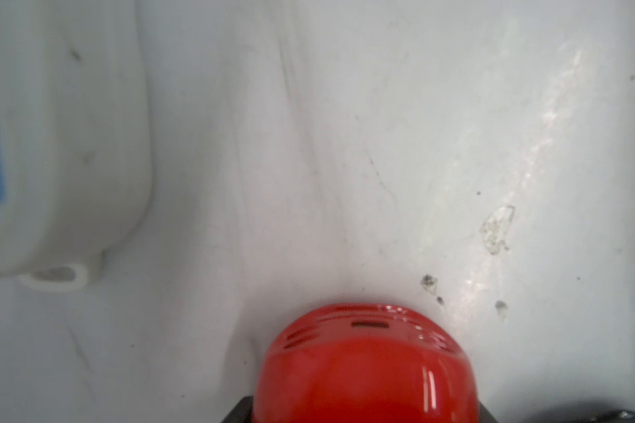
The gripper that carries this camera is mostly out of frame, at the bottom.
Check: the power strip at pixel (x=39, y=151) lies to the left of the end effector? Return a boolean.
true
